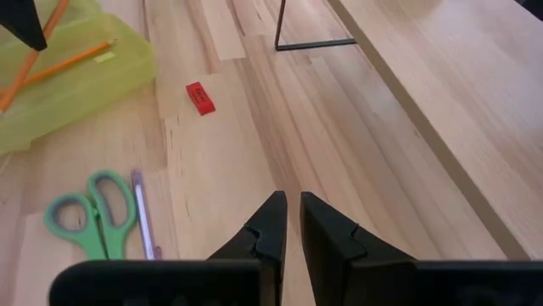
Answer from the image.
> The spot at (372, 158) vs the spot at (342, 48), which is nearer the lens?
spot at (372, 158)
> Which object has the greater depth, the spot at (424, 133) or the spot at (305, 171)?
spot at (305, 171)
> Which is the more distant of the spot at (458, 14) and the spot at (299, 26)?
spot at (299, 26)
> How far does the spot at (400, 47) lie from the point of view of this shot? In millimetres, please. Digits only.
208
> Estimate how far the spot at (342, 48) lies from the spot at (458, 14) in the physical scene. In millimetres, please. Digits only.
213
